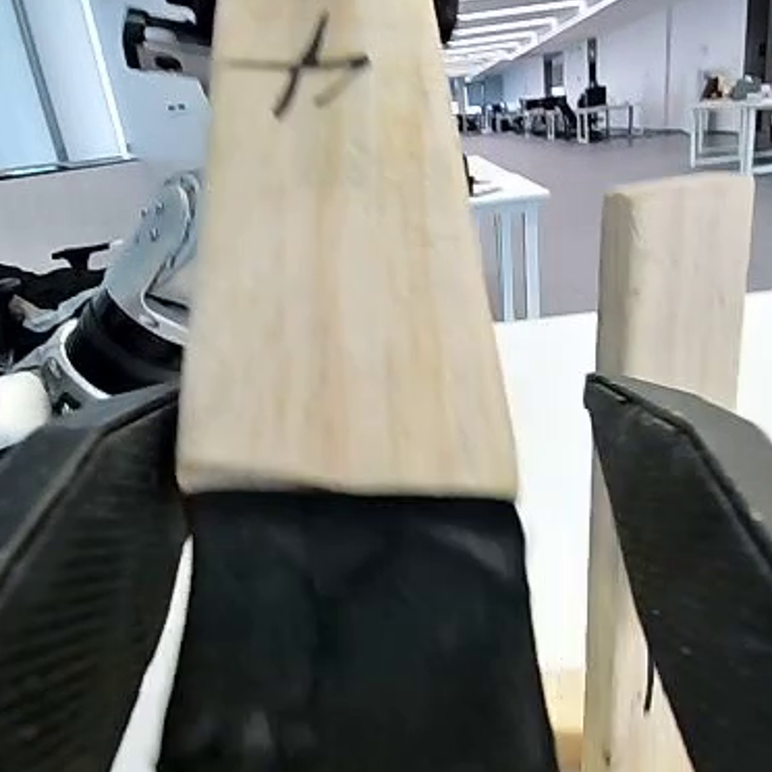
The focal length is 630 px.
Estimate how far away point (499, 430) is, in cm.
8.5
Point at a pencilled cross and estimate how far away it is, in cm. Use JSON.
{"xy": [316, 63], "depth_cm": 10.7}
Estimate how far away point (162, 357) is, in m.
0.293
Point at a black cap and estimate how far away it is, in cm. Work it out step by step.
Location: (341, 640)
Edge pixels: (183, 642), (534, 642)
Size in pixels = 534 − 183 = 351 px
True size ≈ 4.3 cm
Depth = focal length × true size / size in pixels = 630 × 4.3 / 351 = 7.7 cm
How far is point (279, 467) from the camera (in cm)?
8.3
